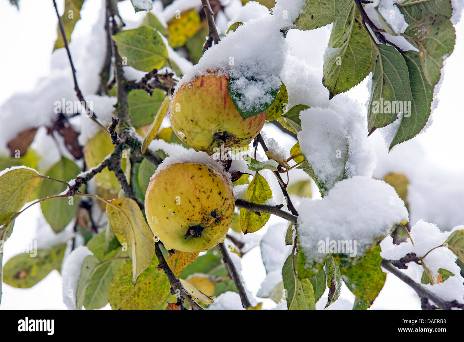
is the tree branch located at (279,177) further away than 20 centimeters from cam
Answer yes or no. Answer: Yes.
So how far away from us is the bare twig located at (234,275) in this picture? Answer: Around 41.3 centimeters.
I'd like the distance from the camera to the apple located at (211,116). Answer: Around 32.1 centimeters.
